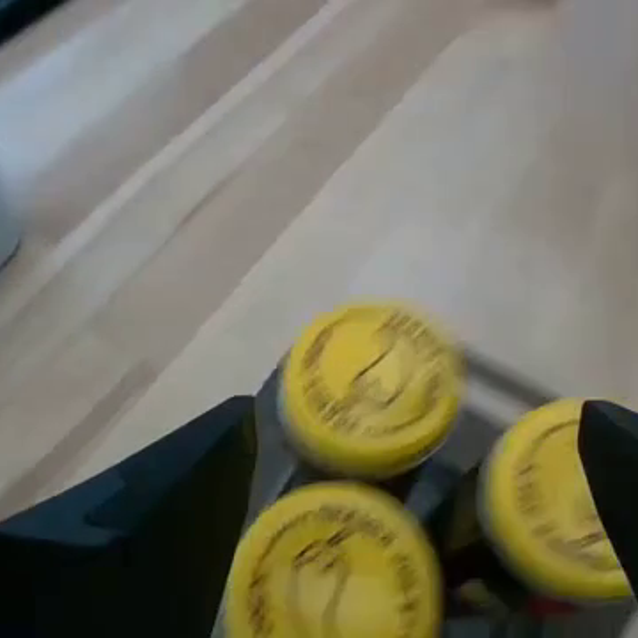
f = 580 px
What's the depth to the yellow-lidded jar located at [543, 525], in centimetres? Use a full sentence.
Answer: From where the picture was taken, the yellow-lidded jar located at [543, 525] is about 14.1 centimetres away.
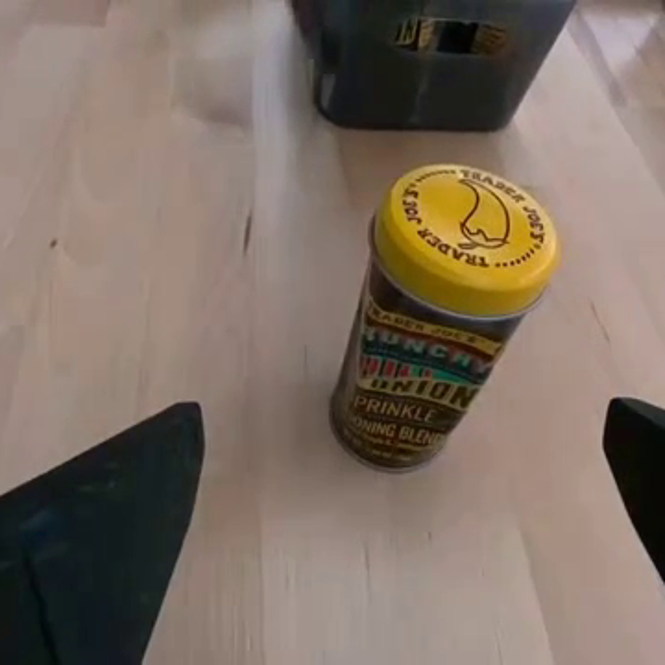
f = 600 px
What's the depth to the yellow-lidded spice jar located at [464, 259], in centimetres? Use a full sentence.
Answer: From where the picture was taken, the yellow-lidded spice jar located at [464, 259] is about 14.3 centimetres away.
